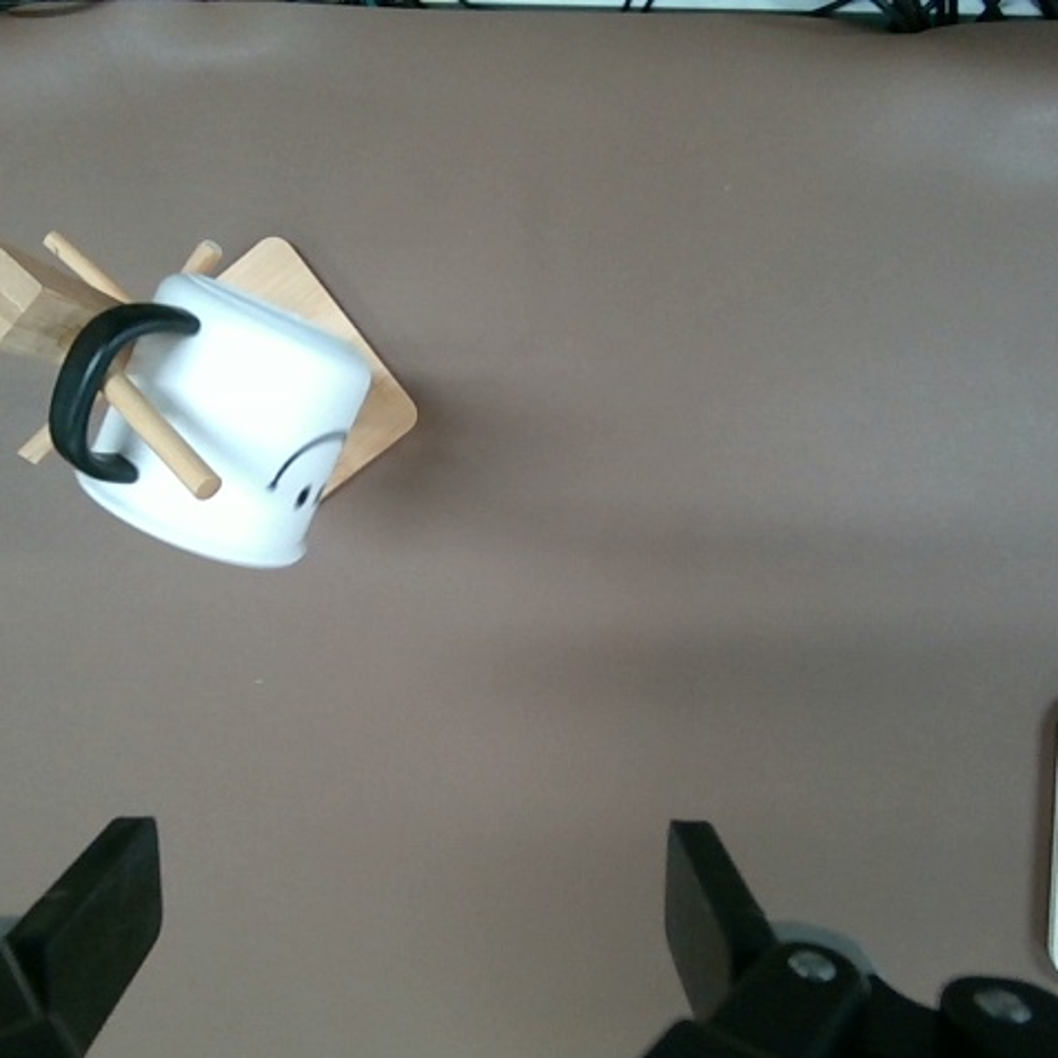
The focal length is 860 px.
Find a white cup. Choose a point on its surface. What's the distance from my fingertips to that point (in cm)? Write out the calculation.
Where the fingertips would meet: at (414, 866), depth ≈ 16.4 cm
White cup: at (262, 389), depth ≈ 31.4 cm
Ahead = object depth − fingertip depth = 31.4 − 16.4 = 15.0 cm
Right of the fingertips ≈ -6.5 cm
Down from the fingertips ≈ -11.8 cm
Distance = √(ahead² + right² + down²) = √(15.0² + (-6.5)² + (-11.8)²) = 20.2 cm
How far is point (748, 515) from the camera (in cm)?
59.8
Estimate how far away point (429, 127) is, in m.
0.585
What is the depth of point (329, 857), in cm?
61.8
